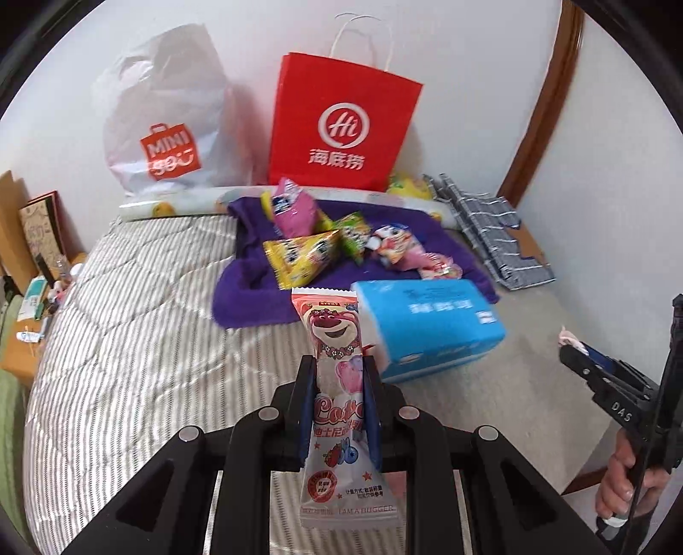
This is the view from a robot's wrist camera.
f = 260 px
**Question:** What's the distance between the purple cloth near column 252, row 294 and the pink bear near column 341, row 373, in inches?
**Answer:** ~5.8 inches

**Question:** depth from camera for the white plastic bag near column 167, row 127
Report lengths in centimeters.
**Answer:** ~25.9 centimeters

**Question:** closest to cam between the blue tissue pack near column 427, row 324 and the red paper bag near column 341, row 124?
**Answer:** the blue tissue pack

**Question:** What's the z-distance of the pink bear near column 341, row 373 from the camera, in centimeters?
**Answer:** ~10.6 centimeters

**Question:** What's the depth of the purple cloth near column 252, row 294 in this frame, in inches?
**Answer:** ~8.9 inches

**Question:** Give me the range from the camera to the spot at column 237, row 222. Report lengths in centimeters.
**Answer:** ~30.9 centimeters

